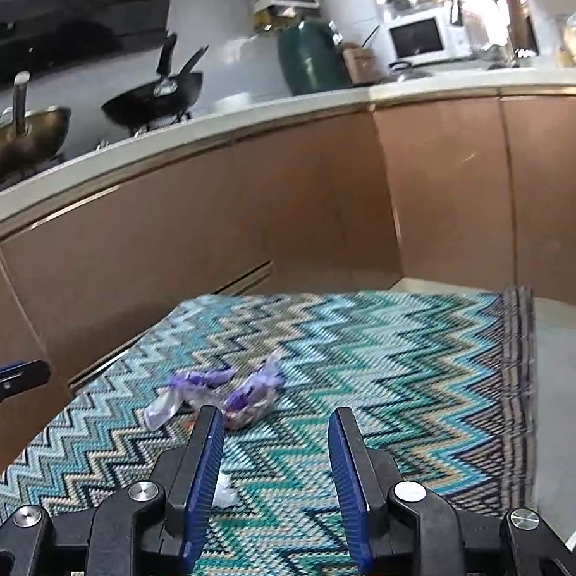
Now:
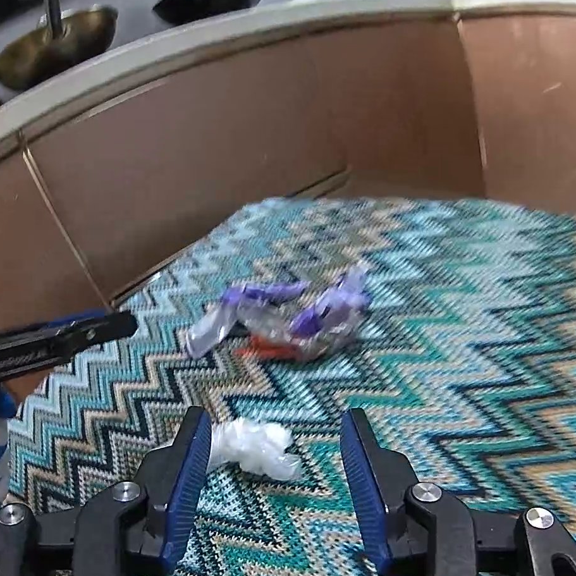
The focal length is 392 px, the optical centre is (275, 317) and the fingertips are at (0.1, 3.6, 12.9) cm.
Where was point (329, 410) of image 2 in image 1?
[256, 461]
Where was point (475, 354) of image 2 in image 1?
[362, 414]
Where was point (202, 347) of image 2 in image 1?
[158, 422]
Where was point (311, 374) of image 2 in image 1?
[242, 438]
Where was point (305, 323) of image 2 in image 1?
[235, 400]
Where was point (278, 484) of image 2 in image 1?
[224, 513]
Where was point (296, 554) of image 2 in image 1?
[241, 557]
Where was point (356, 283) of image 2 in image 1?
[273, 368]
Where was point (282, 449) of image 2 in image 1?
[224, 487]
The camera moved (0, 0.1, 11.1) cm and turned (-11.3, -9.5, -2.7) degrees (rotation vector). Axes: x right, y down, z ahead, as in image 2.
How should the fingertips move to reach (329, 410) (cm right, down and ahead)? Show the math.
In image 1: (256, 461)
Lens distortion: too large to triangulate
Depth ~ 26.6 cm
Right of the camera ~ 3.7 cm
Down from the camera ~ 6.5 cm
From the fingertips = (right, down, depth) - fingertips = (3.7, 6.5, 26.6) - (0.1, 3.6, 12.9) = (3.6, 2.9, 13.7) cm
Is that point where the fingertips would close? no
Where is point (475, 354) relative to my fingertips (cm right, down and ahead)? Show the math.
In image 1: (362, 414)
Lens distortion: too large to triangulate
Depth ~ 25.9 cm
Right of the camera ~ 14.6 cm
Down from the camera ~ 2.7 cm
From the fingertips = (right, down, depth) - fingertips = (14.6, 2.7, 25.9) - (0.1, 3.6, 12.9) = (14.5, -0.9, 13.0) cm
Is that point where the fingertips would close? no
